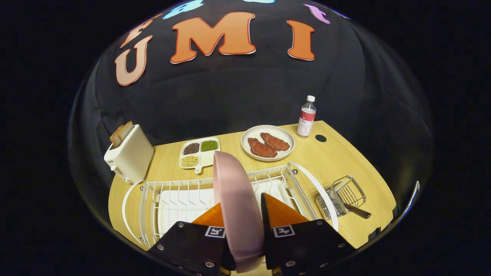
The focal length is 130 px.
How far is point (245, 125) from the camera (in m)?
0.611
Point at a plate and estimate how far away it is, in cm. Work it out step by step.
Position in the image: (275, 130)
Endpoints: (241, 143), (294, 143)
Apparent size = 294 − 241 = 53 px
Real size ≈ 19.7 cm
Depth = focal length × real size / apparent size = 130 × 19.7 / 53 = 48.3 cm
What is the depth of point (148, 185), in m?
0.228
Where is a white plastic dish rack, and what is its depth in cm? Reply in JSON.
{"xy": [176, 201], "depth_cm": 25.5}
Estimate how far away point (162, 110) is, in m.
0.466
